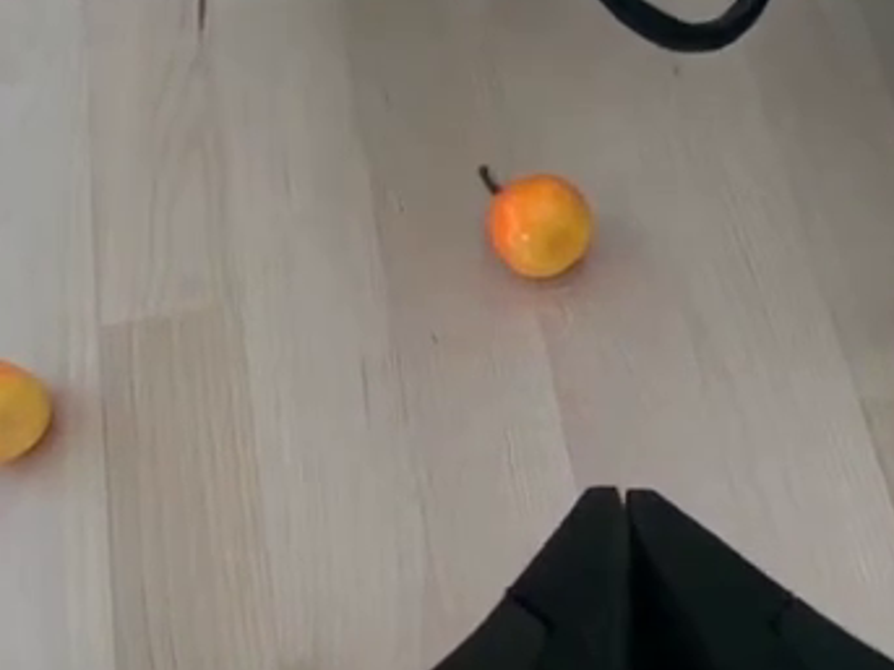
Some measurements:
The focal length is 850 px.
Question: How wide do my fingers need to spread to hold the fruit @ (538, 207)?
Answer: Around 0.032m.

Question: distance from camera to the fruit @ (538, 207)?
Answer: Around 0.256m.

